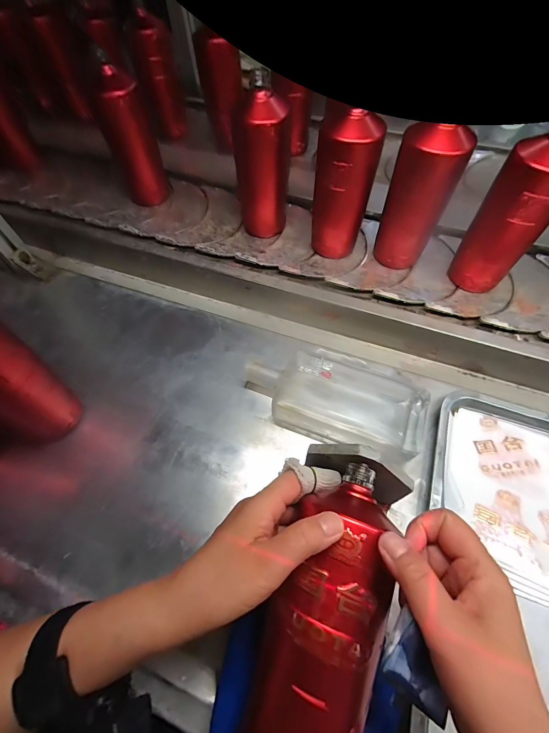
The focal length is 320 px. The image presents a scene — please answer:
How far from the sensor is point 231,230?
0.589 m

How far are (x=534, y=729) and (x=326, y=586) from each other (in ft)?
0.363

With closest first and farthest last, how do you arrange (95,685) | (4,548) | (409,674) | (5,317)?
(409,674)
(95,685)
(4,548)
(5,317)

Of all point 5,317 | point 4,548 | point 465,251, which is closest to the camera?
point 4,548

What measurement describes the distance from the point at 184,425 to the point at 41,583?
0.205 m

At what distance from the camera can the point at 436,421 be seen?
399 mm

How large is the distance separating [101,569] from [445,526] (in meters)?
0.329

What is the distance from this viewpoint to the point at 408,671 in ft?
0.590

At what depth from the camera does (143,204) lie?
2.162 feet

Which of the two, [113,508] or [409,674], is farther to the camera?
[113,508]

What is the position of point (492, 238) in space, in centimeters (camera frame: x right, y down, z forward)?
(29.3, -17.1, 42.6)

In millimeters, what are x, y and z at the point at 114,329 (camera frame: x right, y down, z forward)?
(-263, -61, 523)

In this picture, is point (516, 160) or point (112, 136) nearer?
point (516, 160)

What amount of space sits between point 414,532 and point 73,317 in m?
0.610

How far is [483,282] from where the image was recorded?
1.539 feet

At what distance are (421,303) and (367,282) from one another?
86 millimetres

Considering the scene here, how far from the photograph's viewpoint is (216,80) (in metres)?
0.648

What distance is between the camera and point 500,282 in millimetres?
498

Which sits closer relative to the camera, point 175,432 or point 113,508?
point 113,508

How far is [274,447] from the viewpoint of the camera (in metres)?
0.398

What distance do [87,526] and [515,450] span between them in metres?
0.504

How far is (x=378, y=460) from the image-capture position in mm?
256

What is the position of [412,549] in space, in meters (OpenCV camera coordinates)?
(0.088, 0.117, 0.202)
